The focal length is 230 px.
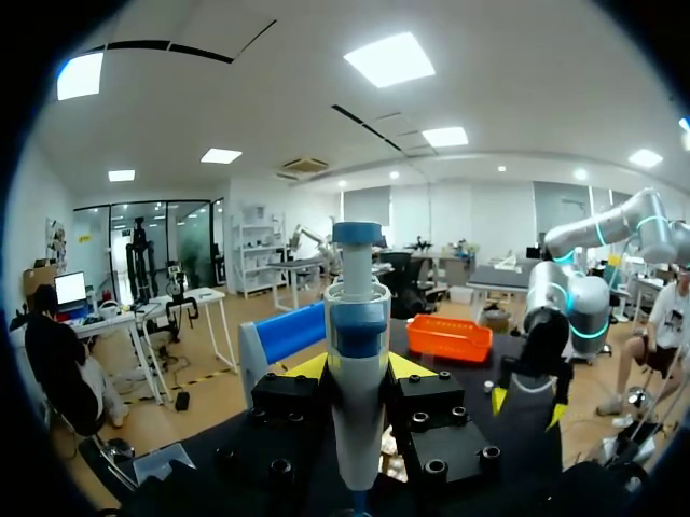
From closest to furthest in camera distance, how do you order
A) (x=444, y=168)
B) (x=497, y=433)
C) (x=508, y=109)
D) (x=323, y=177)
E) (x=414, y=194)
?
(x=497, y=433), (x=508, y=109), (x=444, y=168), (x=323, y=177), (x=414, y=194)

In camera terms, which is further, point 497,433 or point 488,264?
point 488,264

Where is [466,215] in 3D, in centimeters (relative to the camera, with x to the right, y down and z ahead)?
(256.3, -124.8, 479.7)

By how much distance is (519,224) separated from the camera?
4144 mm

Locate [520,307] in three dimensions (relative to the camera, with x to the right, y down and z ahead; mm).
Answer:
(2628, 609, 2954)

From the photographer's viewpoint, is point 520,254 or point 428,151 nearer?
point 428,151

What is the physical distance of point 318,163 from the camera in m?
4.02

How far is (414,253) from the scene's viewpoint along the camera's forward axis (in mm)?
4432

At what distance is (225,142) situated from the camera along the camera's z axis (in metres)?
2.55

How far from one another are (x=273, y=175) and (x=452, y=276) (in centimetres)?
428.5

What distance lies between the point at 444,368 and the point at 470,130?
315.3 cm

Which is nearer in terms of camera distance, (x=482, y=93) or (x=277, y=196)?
(x=482, y=93)

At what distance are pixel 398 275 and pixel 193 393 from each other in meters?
2.53

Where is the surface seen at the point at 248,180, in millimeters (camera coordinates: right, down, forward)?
(-2423, -2015, 4489)

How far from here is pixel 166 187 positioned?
3.77 meters

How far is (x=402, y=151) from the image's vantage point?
11.585 ft

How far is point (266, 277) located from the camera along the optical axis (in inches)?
187.84

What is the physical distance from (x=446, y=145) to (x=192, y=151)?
4058 millimetres

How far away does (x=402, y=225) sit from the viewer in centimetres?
571.0

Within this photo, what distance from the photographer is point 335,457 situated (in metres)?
0.32

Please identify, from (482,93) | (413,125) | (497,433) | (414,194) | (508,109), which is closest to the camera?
(497,433)

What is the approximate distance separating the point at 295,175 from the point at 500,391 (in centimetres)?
531.6

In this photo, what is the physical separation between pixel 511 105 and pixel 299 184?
4789 mm
